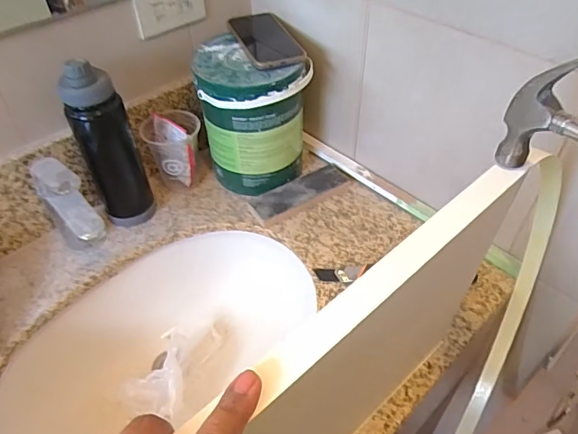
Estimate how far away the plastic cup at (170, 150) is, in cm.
79.2
